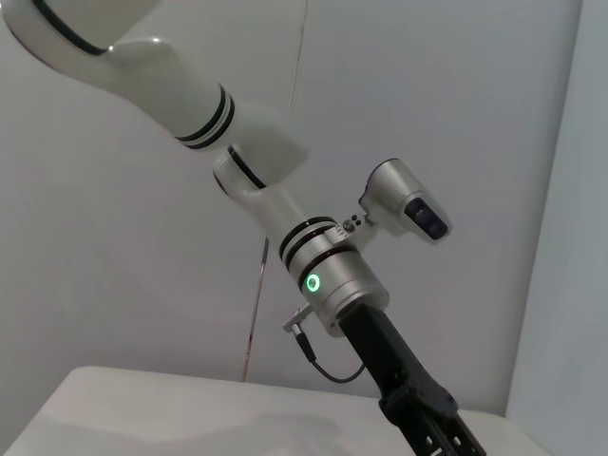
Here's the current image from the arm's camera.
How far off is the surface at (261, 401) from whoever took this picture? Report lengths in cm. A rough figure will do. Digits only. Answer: 68
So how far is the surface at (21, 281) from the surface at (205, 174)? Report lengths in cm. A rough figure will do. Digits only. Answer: 26
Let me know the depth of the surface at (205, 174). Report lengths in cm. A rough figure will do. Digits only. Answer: 72
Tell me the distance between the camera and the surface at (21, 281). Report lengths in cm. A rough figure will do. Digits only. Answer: 71
